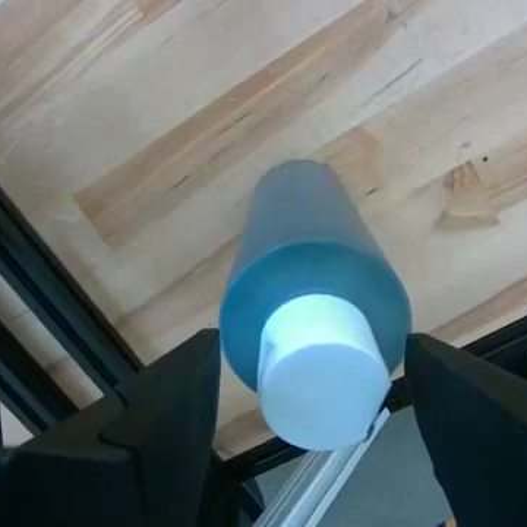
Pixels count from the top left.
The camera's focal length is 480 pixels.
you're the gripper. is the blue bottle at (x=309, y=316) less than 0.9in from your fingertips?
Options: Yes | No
Yes
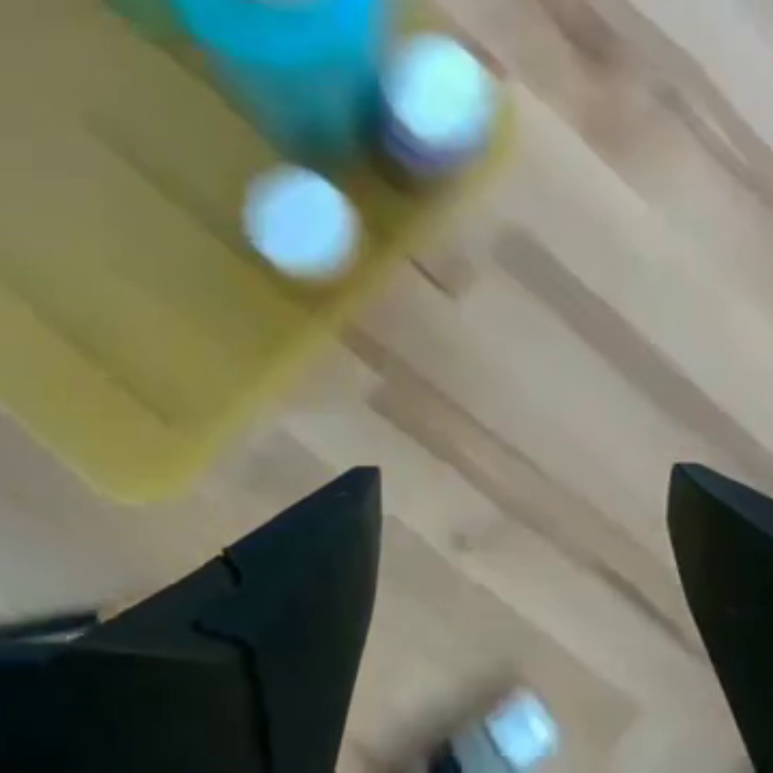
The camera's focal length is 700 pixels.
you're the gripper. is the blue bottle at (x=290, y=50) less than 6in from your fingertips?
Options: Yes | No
Yes
